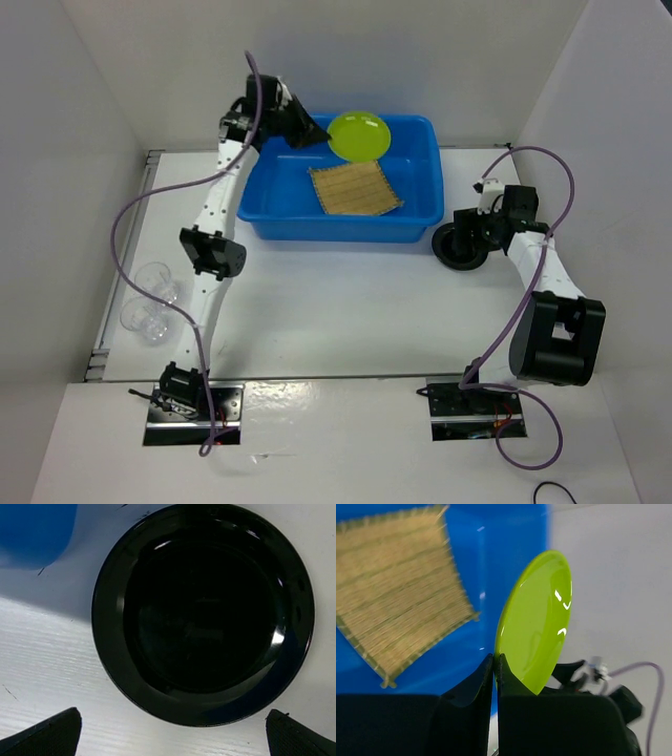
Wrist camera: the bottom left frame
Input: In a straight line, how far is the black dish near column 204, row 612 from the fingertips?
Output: roughly 99 millimeters
